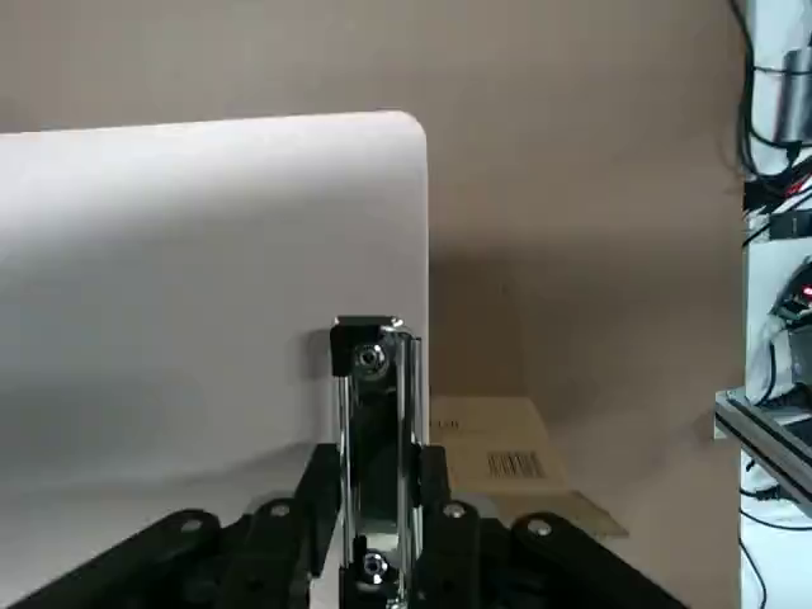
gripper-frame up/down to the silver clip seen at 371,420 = up by 20 mm
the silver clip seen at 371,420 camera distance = 144 mm
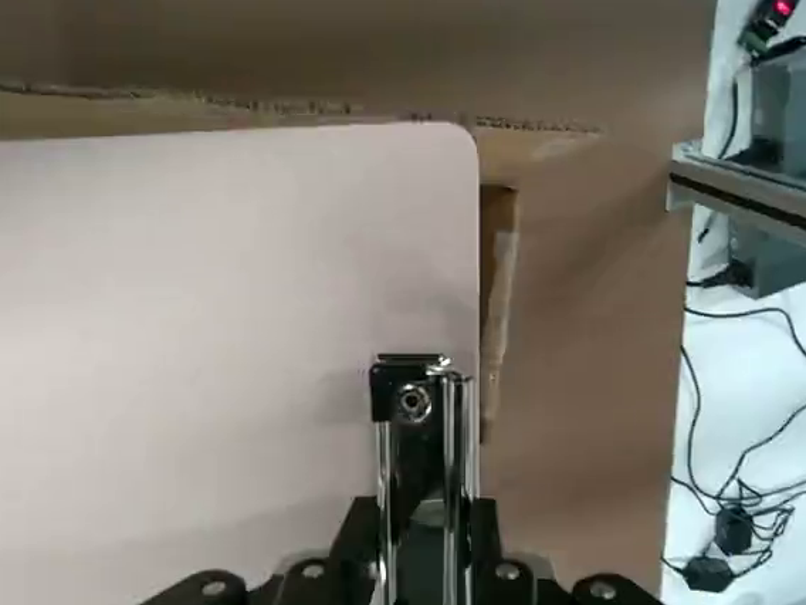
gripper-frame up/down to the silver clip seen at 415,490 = up by 15 mm
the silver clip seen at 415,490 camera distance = 145 mm
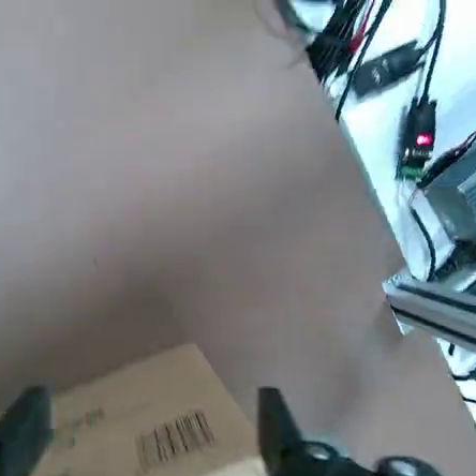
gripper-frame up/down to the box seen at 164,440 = down by 96 mm
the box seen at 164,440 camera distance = 302 mm
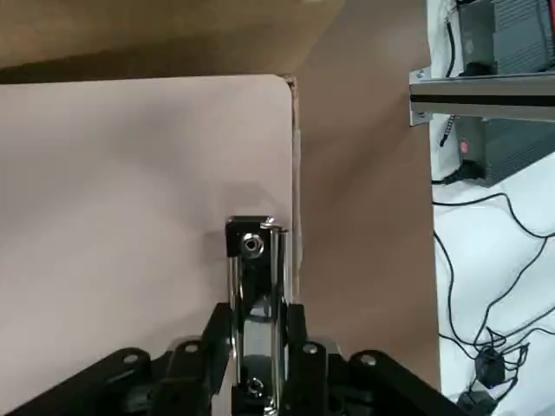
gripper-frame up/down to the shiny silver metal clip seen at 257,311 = up by 10 mm
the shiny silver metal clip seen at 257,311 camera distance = 144 mm
